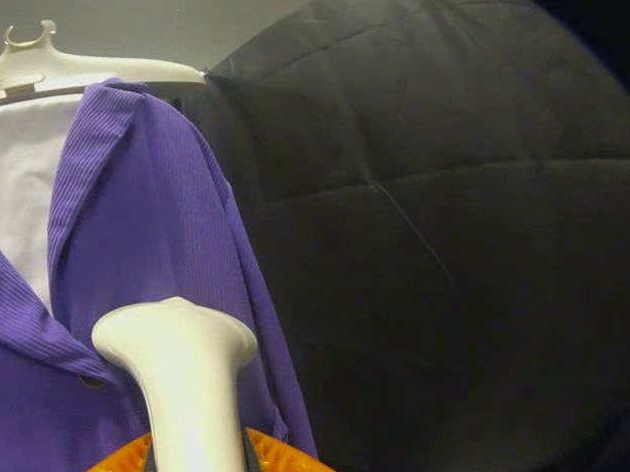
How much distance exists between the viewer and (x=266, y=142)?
857 millimetres

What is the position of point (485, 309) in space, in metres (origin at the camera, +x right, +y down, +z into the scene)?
(0.309, 0.122, 0.508)

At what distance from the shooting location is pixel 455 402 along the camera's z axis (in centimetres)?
52.8

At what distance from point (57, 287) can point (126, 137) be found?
0.468 ft

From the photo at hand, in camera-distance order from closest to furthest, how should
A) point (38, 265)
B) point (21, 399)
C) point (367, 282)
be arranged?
point (21, 399), point (38, 265), point (367, 282)

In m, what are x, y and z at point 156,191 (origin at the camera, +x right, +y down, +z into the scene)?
(-0.120, -0.044, 0.234)

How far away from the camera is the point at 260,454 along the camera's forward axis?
0.311 ft

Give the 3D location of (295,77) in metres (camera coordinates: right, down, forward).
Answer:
(-0.010, -0.476, 0.778)

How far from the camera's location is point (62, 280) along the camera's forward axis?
0.17 m

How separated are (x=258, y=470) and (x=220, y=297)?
17.8 centimetres

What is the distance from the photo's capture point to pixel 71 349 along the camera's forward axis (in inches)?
5.73

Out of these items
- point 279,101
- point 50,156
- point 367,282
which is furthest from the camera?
point 279,101

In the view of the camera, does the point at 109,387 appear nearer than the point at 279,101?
Yes

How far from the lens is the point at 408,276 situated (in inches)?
23.83

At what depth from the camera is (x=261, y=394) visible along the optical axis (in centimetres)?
24.8

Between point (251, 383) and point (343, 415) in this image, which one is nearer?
point (251, 383)

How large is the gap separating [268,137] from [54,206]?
73.7cm

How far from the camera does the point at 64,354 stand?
0.462ft

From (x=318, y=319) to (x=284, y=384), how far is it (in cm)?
47.3

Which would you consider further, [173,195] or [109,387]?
[173,195]

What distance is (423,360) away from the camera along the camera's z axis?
1.890ft

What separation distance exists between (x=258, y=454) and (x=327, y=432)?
0.76 m

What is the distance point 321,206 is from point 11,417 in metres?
0.69
